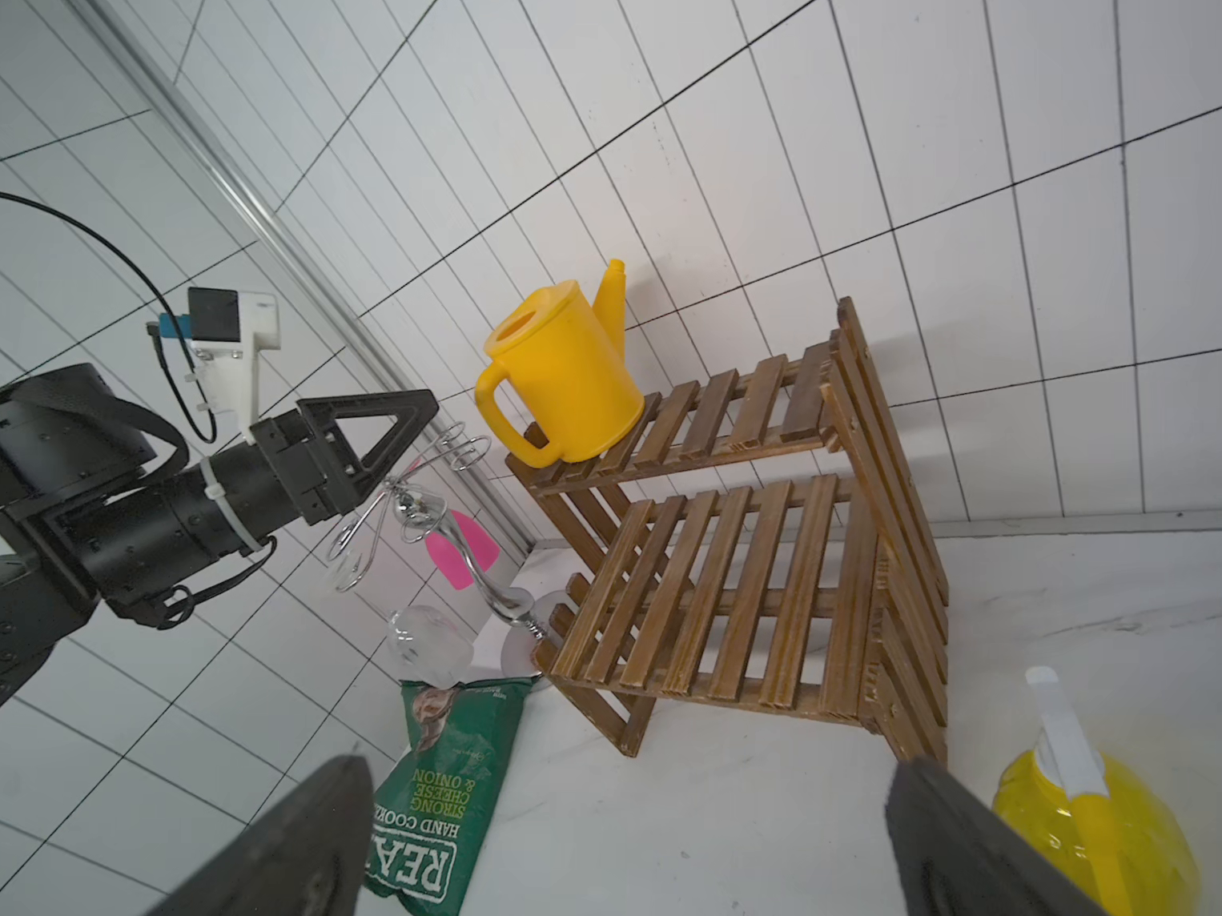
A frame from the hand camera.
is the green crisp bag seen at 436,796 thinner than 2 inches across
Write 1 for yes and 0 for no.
0

